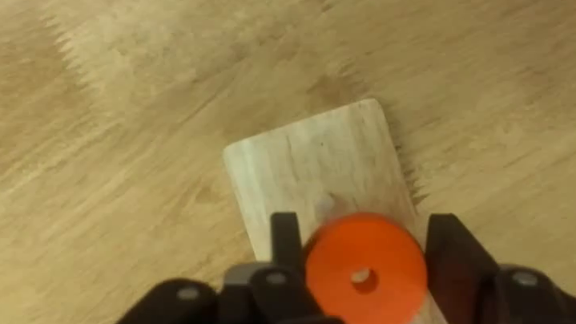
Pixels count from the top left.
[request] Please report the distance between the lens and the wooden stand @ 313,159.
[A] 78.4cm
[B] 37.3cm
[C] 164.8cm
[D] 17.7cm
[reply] [D] 17.7cm
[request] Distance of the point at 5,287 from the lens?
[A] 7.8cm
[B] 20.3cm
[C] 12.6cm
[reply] [B] 20.3cm
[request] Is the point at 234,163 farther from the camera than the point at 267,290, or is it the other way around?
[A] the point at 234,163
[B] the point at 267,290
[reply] [A] the point at 234,163
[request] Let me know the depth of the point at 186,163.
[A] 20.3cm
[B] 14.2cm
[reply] [A] 20.3cm
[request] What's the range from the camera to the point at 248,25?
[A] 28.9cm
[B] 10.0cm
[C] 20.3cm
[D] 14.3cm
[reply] [C] 20.3cm
